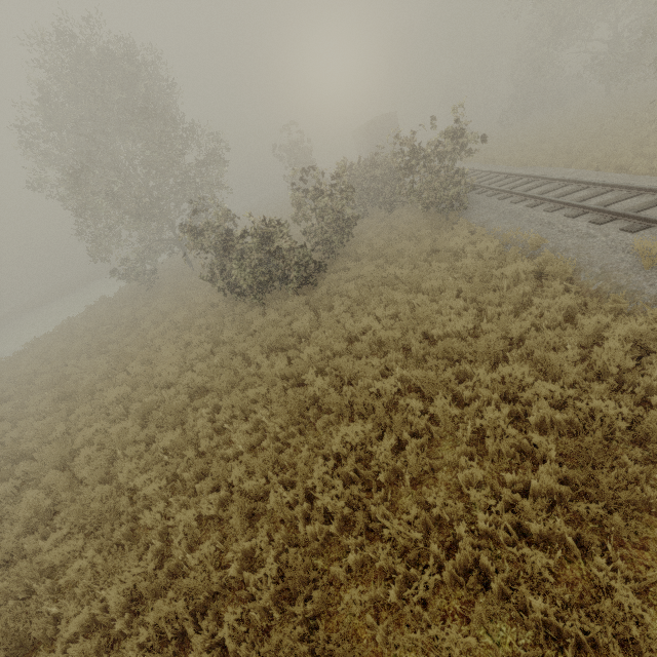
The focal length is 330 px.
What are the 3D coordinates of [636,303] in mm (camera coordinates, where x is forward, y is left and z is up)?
(6457, -6064, 494)

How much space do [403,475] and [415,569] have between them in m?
1.37

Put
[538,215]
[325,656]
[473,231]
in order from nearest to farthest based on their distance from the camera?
[325,656], [538,215], [473,231]

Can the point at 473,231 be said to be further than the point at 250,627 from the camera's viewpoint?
Yes

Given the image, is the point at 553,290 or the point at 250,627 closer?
the point at 250,627

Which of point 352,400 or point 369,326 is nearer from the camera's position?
point 352,400

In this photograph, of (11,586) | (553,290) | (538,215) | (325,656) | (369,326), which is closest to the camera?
(325,656)

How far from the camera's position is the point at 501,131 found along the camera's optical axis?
30375mm

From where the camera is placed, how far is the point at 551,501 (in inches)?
167

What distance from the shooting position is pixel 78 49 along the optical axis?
16.7 m

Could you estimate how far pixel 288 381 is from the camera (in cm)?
882

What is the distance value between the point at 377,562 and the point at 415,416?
2.32 metres

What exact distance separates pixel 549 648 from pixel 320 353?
670cm

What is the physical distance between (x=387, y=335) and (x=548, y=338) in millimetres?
3326

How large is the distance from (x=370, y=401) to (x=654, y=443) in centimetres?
414

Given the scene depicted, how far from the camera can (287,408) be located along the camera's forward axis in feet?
23.4

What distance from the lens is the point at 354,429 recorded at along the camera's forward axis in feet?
19.7

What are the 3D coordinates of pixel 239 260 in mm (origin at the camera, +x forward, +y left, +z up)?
(12227, 3305, 2541)

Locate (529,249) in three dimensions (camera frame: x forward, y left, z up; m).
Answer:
(9.77, -5.97, 2.33)

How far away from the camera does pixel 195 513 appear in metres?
5.64

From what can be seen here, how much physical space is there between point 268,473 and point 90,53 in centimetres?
2243

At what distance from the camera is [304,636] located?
4074 millimetres
